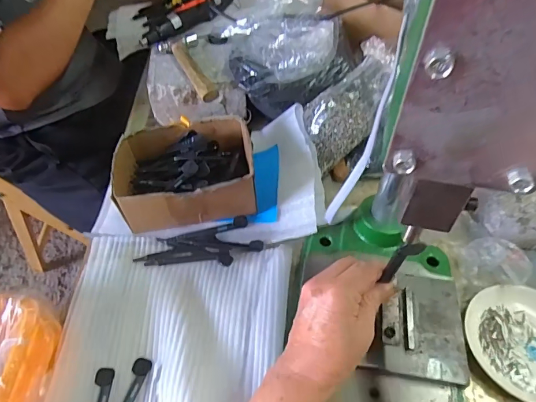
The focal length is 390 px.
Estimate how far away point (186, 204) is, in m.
0.465
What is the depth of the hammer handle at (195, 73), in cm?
56.3
